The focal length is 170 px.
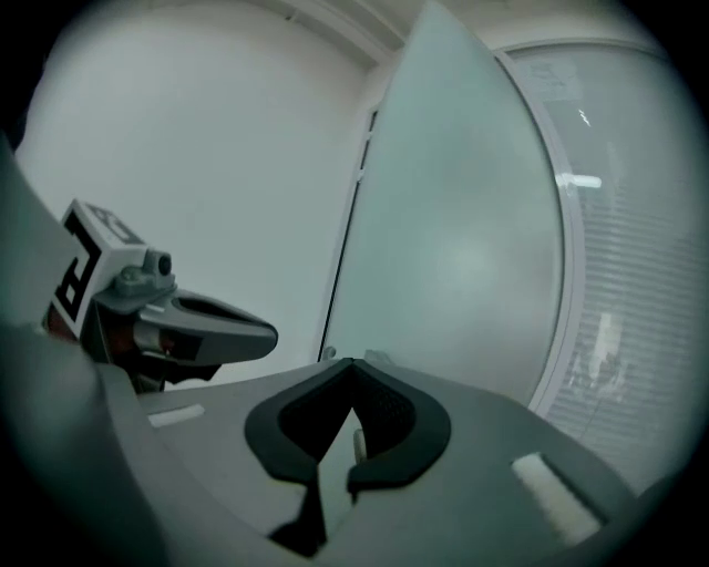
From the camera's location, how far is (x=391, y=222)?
2.151 ft

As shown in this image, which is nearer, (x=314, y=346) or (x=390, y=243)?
(x=390, y=243)

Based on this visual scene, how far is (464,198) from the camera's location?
0.438 meters

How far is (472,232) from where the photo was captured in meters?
0.418

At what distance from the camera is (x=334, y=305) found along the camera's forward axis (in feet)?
2.826

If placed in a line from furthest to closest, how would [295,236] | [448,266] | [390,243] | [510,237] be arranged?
[295,236], [390,243], [448,266], [510,237]

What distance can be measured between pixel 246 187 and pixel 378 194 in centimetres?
62.2

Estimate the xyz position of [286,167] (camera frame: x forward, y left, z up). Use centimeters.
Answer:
(72.2, 35.5, 57.9)

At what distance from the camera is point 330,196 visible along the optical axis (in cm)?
86.8

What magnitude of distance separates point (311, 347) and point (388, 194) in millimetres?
883

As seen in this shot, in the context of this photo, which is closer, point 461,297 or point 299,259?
point 461,297

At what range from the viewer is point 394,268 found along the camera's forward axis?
618 millimetres

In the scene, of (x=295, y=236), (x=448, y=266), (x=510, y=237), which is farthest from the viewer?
(x=295, y=236)

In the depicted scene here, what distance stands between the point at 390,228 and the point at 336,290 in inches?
16.32

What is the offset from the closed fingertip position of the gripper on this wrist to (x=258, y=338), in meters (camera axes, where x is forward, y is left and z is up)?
(0.008, 0.068, 0.009)

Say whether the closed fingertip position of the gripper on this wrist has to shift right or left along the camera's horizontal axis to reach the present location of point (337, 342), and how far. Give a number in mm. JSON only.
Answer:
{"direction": "left", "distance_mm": 85}

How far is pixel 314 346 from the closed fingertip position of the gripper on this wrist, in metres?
0.874

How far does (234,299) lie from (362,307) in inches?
23.42

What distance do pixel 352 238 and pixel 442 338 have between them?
0.605 metres

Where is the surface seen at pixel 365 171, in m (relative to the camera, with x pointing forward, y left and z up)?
(0.839, -0.051, 0.618)

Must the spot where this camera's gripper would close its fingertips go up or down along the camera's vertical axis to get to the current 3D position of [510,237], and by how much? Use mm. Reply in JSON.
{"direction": "up", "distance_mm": 167}

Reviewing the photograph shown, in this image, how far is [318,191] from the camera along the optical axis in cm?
83.0

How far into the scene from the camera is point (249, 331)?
111mm

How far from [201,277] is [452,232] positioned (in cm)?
99.4

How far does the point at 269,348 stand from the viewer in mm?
123

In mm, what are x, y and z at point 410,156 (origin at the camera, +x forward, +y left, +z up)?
(612, -237, 543)

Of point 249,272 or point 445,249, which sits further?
point 249,272
